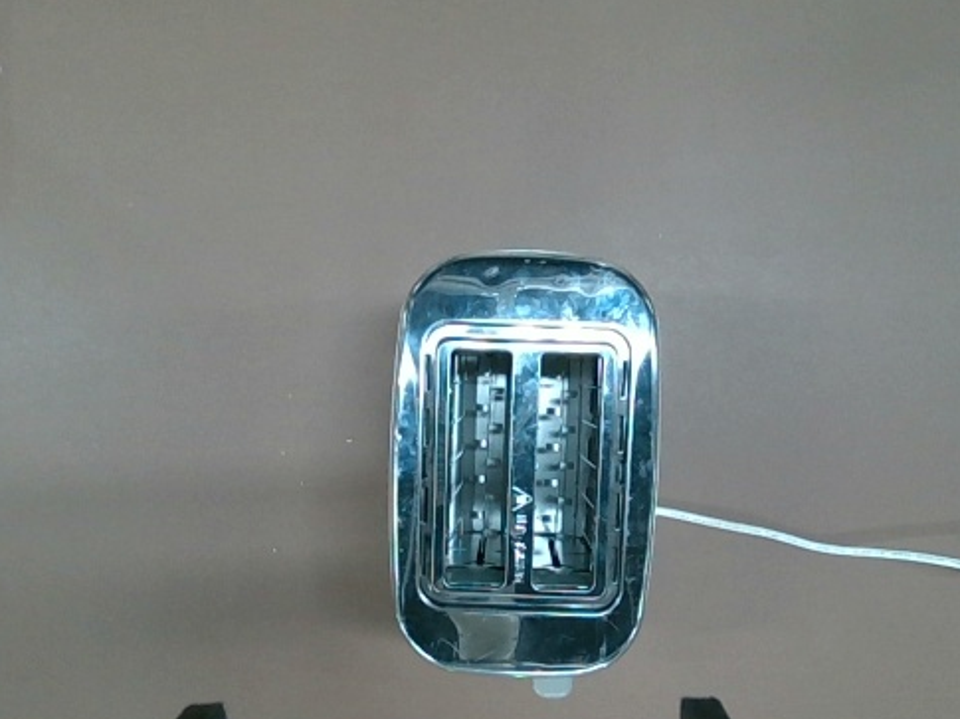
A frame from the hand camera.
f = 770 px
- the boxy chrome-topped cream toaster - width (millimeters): 153
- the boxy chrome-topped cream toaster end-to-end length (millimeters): 245
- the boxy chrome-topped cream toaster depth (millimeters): 444
